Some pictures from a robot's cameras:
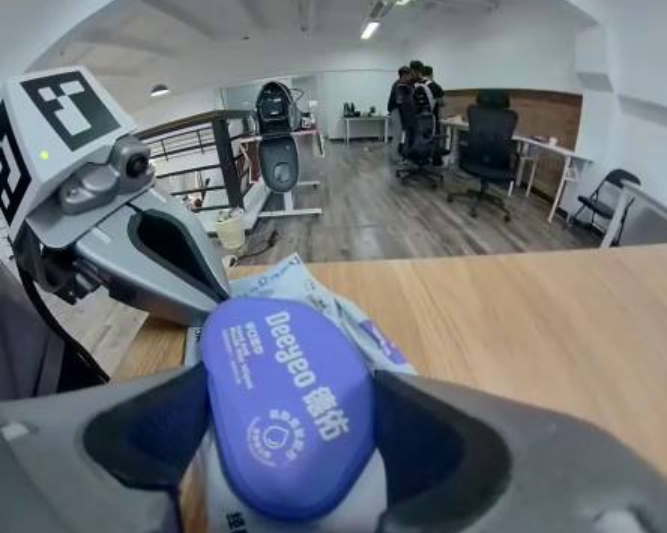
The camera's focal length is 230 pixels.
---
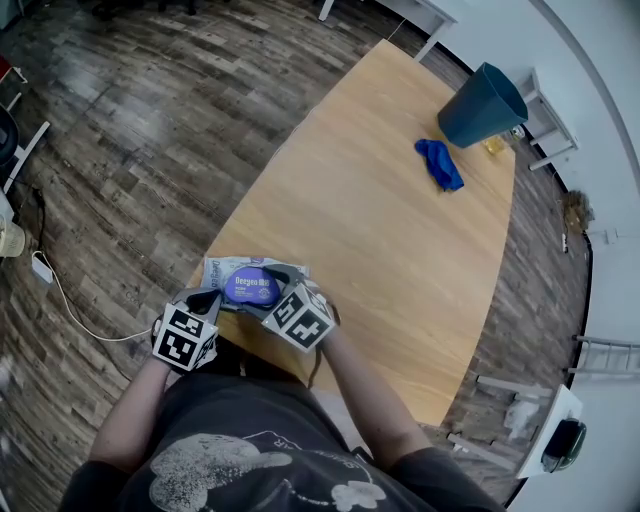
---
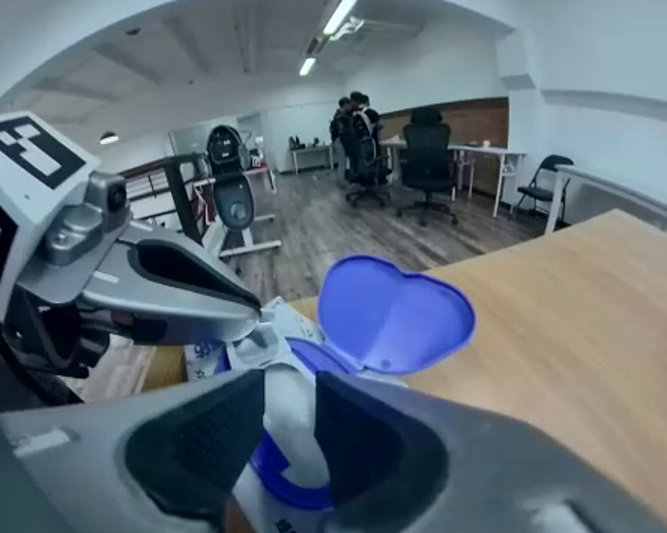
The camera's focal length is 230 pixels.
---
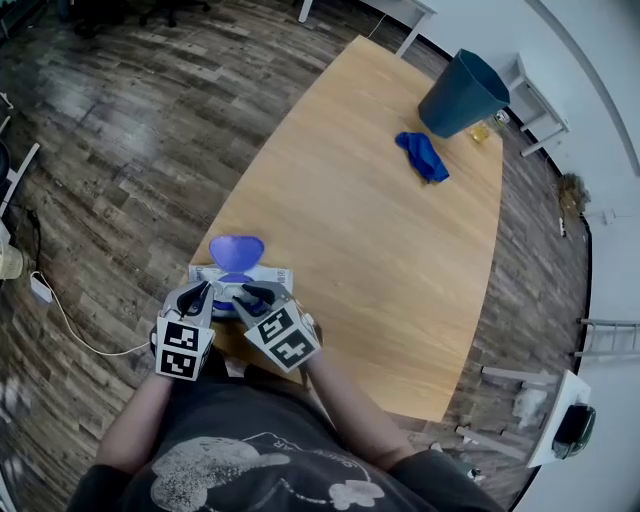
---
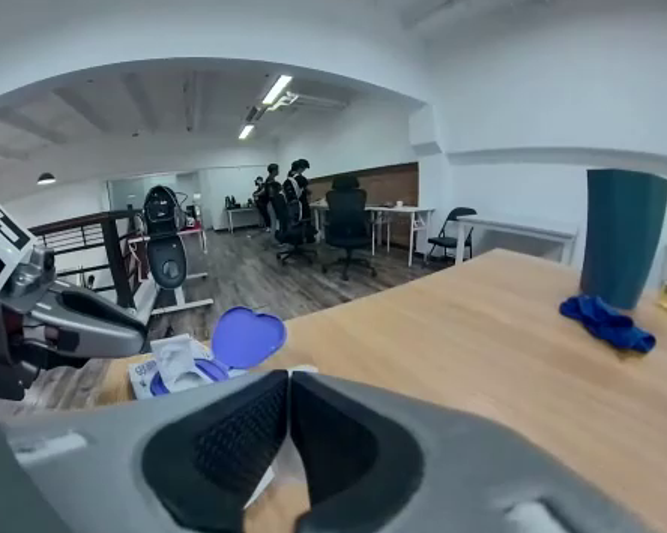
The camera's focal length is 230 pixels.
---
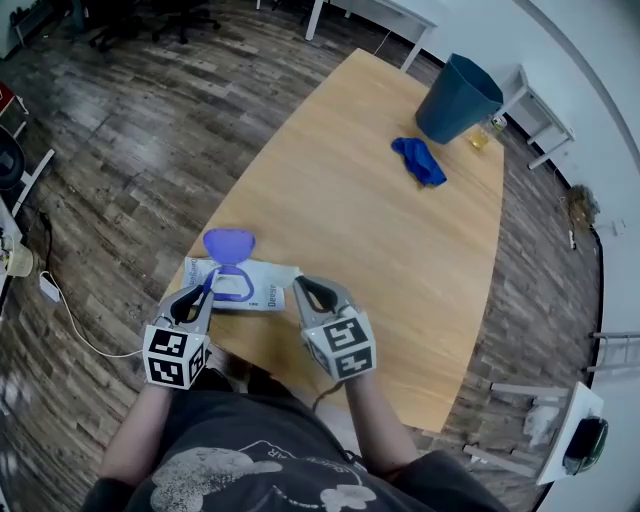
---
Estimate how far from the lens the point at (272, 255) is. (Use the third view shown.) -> 1.95 m
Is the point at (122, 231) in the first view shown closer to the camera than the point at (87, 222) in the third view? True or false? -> false
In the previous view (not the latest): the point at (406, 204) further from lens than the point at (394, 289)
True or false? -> true
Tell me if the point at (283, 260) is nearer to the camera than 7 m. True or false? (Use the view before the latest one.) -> true
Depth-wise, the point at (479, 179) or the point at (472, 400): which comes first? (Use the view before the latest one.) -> the point at (472, 400)
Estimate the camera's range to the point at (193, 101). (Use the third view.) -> 4.37 m
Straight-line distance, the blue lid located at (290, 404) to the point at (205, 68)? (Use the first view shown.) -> 7.25 m
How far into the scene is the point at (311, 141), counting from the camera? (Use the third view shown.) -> 5.74 m
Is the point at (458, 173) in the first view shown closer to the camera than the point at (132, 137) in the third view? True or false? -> true
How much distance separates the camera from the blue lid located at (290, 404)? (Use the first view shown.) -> 0.08 m
